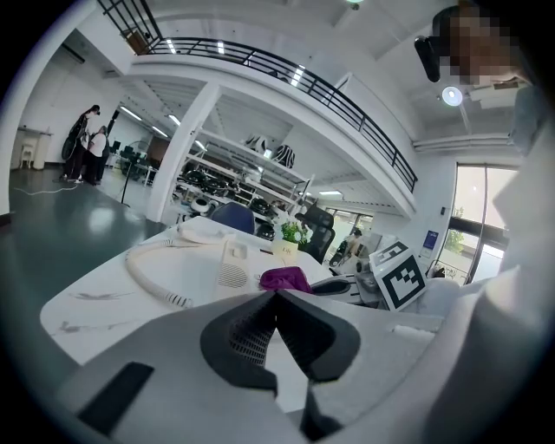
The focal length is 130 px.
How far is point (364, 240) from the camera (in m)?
3.521
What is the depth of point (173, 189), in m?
1.697
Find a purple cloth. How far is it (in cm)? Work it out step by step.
Location: (288, 277)
Endpoints: (261, 276), (306, 280)
Size in pixels = sqrt((306 - 261)**2 + (280 - 276)**2) = 45 px
Physical size ~ 8.0 cm
Distance = focal length * physical size / size in pixels = 130 * 8.0 / 45 = 23.1 cm
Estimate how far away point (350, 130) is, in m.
1.765
